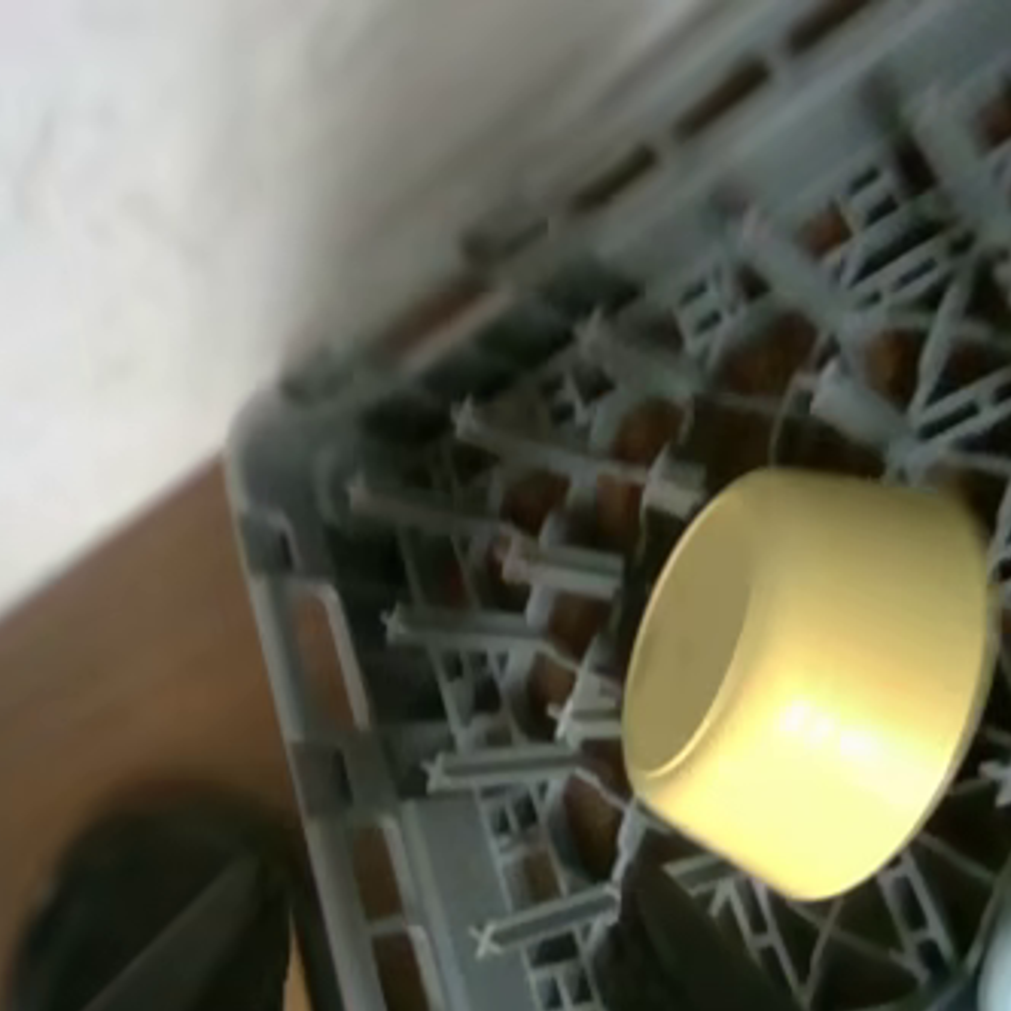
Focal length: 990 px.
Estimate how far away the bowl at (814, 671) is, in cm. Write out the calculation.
Real size: about 10.6 cm
Opposite edges: (724, 858), (893, 486)
Size in pixels = sqrt((893 - 724)^2 + (858 - 486)^2) = 409 px
Distance from the camera = focal length * real size / size in pixels = 990 * 10.6 / 409 = 25.7 cm
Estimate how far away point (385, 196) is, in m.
0.412
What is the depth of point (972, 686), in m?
0.225
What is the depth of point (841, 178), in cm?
32.9
